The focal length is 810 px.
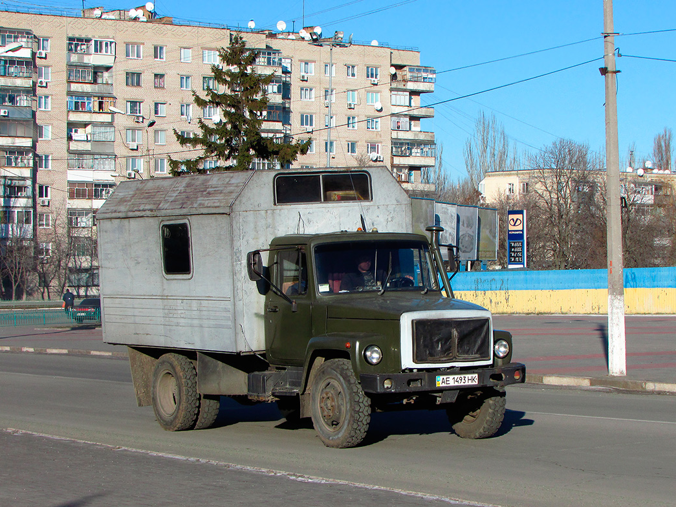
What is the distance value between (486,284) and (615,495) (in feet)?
138

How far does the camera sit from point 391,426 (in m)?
10.6

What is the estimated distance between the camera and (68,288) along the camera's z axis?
77.5 meters

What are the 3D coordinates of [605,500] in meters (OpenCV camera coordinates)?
(2.14, 1.98, 6.48)

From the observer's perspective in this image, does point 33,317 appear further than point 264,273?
Yes

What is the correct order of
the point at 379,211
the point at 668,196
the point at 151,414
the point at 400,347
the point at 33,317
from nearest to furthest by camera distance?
the point at 400,347 < the point at 379,211 < the point at 151,414 < the point at 33,317 < the point at 668,196

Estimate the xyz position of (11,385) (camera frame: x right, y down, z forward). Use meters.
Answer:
(-6.59, 2.68, 16.50)

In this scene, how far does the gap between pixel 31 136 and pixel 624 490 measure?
74373mm

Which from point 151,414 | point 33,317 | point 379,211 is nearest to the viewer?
point 379,211

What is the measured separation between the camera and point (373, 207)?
1039 cm

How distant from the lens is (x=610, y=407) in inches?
496

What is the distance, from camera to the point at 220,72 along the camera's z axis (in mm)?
45770

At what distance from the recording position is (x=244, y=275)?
9780 mm

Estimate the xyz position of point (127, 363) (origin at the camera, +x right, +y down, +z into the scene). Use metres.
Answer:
(-5.85, 3.04, 22.60)

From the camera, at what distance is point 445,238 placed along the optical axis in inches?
1861

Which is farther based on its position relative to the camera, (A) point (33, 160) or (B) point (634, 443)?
(A) point (33, 160)

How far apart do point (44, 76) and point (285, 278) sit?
241 ft

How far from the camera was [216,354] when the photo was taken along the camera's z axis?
10.3 meters

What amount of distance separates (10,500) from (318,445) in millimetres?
3567

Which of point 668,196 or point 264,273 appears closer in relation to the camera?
point 264,273

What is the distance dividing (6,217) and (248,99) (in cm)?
3882

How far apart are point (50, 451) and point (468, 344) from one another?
187 inches

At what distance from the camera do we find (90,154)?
77.2 m
